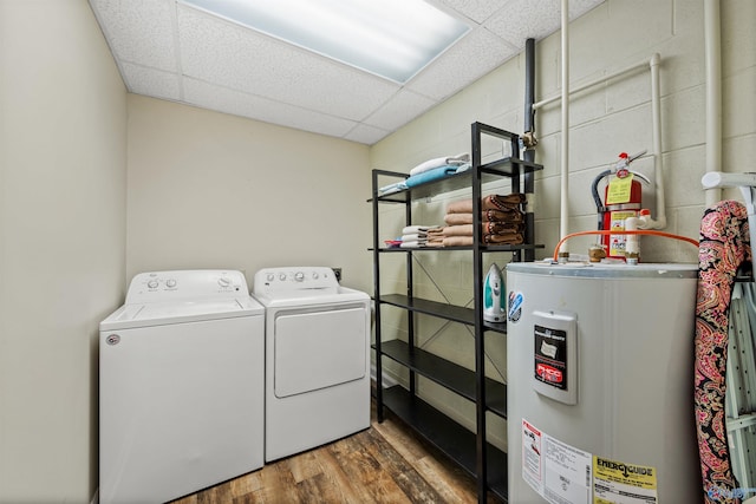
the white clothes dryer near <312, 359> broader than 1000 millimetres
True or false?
false
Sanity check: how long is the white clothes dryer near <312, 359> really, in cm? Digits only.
98.6
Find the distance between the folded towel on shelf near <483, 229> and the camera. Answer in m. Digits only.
1.547
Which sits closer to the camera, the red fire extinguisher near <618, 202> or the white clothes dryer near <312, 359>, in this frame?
red fire extinguisher
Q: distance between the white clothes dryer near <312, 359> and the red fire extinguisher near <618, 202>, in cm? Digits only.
157.1
